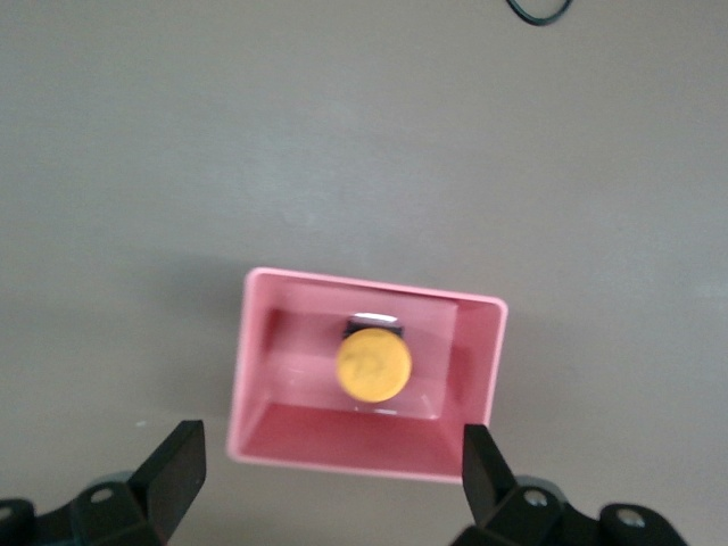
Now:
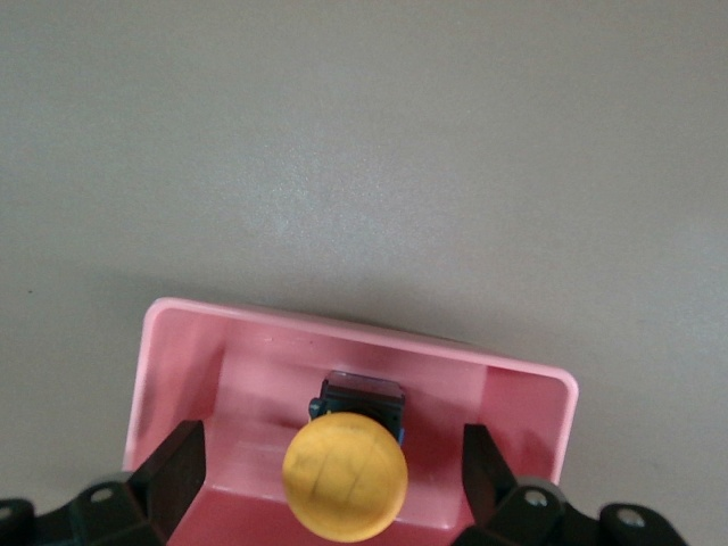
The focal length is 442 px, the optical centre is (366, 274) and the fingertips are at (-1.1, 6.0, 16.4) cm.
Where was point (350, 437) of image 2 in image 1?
[376, 341]
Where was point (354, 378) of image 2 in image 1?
[367, 319]
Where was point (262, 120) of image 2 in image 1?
[292, 143]
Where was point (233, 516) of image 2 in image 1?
[292, 417]
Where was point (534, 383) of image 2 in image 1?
[483, 310]
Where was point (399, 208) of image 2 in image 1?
[392, 202]
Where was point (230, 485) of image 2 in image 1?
[286, 398]
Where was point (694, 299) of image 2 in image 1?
[595, 255]
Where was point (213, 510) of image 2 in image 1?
[277, 413]
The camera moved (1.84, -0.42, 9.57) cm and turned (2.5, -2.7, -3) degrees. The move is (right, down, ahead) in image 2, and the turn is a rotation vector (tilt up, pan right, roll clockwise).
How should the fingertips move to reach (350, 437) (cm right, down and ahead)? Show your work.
Same point in image 1: (376, 341)
Lens distortion: small
With the camera's turn undone = (376, 341) rotated by (-2.5, 2.7, 3) degrees = (393, 362)
Shift in y = 362 − 437 = -75 px
Pixels from centre = 362 − 274 = 88 px
Depth = (focal length × move down − pixels from centre × move ahead) ÷ shift = (442 × (-0.42) − 88 × 9.57) ÷ (-75) = (-185.64 − 842.16) ÷ (-75) = -1027.8 ÷ (-75) = 13.7 cm
Right of the camera = (x − centre x) × depth ÷ focal length = (350 − 366) × 13.7 ÷ 442 = -0.5 cm
Down from the camera = (y − centre y) × depth ÷ focal length = (437 − 274) × 13.7 ÷ 442 = 5.1 cm
Offset = (right, down, depth) − fingertips = (-0.5, 5.1, 13.7) − (-1.1, 6.0, 16.4) = (0.6, -0.9, -2.7) cm
Would the fingertips close on that exact spot? maybe
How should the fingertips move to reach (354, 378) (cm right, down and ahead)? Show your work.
Same point in image 1: (367, 319)
Lens distortion: small
With the camera's turn undone = (367, 319) rotated by (-2.5, 2.7, 3) degrees = (385, 339)
Shift in y = 339 − 378 = -39 px
Pixels from centre = 339 − 274 = 65 px
Depth = (focal length × move down − pixels from centre × move ahead) ÷ shift = (442 × (-0.42) − 65 × 9.57) ÷ (-39) = (-185.64 − 622.05) ÷ (-39) = -807.69 ÷ (-39) = 20.7 cm
Right of the camera = (x − centre x) × depth ÷ focal length = (354 − 366) × 20.7 ÷ 442 = -0.6 cm
Down from the camera = (y − centre y) × depth ÷ focal length = (378 − 274) × 20.7 ÷ 442 = 4.9 cm
Offset = (right, down, depth) − fingertips = (-0.6, 4.9, 20.7) − (-1.1, 6.0, 16.4) = (0.5, -1.1, 4.3) cm
Would the fingertips close on that exact spot? no
